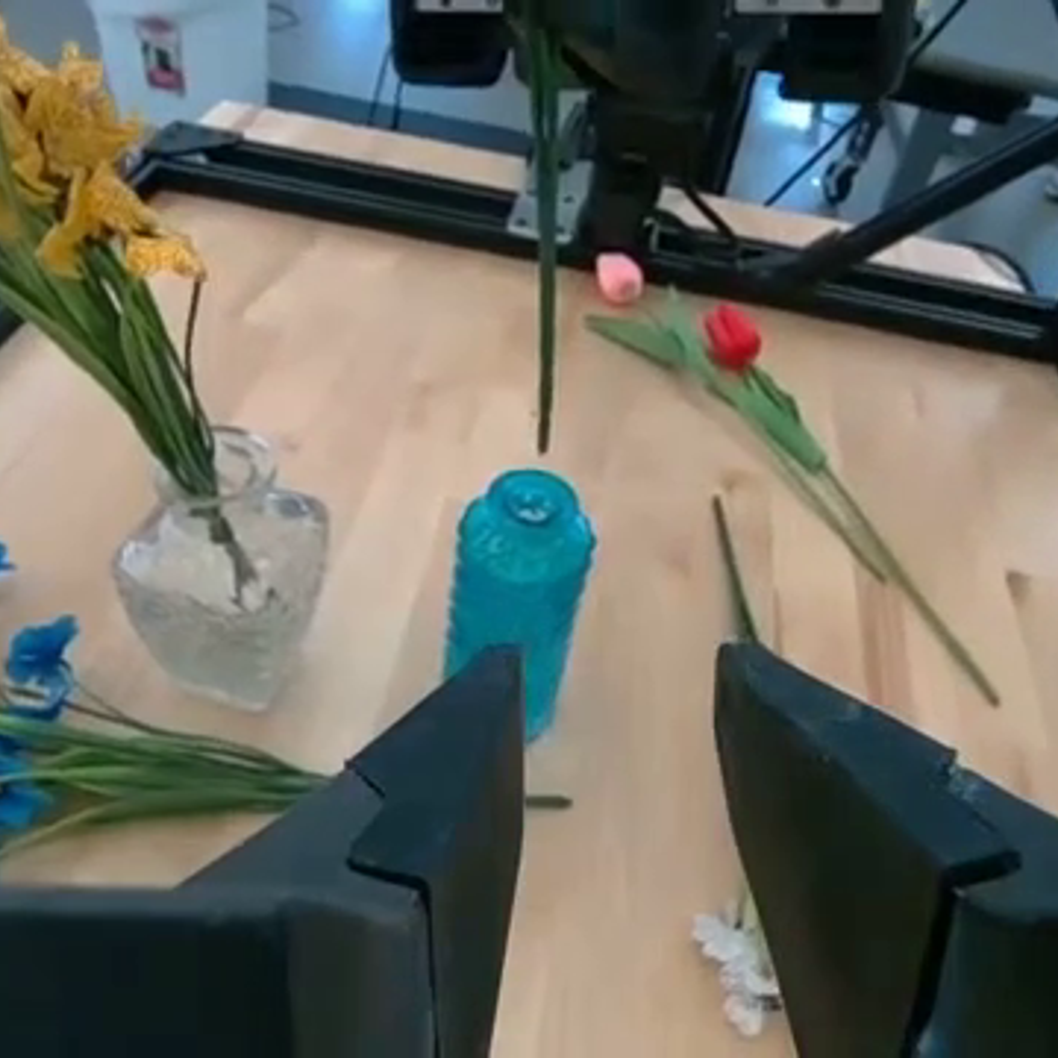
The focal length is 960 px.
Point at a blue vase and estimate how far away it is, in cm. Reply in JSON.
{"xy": [521, 548], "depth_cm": 35.9}
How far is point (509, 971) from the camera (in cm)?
36.9
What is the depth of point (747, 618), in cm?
50.8
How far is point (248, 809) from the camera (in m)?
0.40
